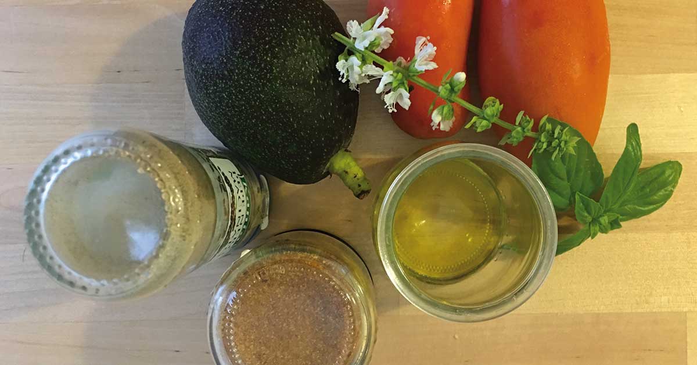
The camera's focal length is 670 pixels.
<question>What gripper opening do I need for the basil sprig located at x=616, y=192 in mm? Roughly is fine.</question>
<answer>approximately 60 mm</answer>
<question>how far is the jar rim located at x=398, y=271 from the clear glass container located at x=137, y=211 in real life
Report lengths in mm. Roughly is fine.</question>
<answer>approximately 103 mm</answer>
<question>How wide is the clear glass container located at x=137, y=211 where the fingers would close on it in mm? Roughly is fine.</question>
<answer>approximately 57 mm</answer>
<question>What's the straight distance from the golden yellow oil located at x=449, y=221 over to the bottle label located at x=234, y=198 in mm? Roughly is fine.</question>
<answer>approximately 96 mm</answer>
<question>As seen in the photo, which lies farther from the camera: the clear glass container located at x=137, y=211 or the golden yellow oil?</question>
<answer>the golden yellow oil</answer>
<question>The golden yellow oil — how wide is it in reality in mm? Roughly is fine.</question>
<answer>approximately 59 mm</answer>
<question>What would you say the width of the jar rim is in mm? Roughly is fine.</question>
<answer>approximately 71 mm</answer>
